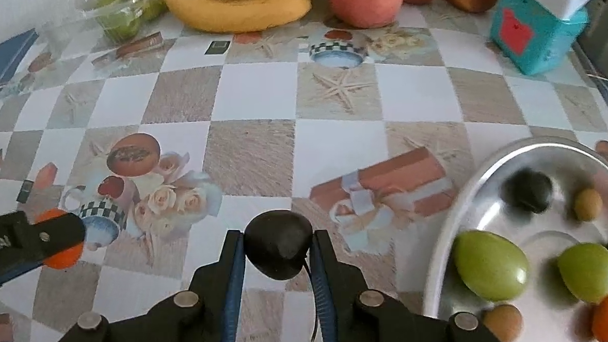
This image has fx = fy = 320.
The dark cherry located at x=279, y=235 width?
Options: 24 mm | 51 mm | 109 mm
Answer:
24 mm
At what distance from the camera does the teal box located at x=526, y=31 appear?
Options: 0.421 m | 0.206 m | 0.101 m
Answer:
0.206 m
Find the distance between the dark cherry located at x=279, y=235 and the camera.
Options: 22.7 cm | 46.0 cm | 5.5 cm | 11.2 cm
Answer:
11.2 cm
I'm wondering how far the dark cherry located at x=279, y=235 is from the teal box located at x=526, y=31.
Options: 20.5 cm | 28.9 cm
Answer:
28.9 cm
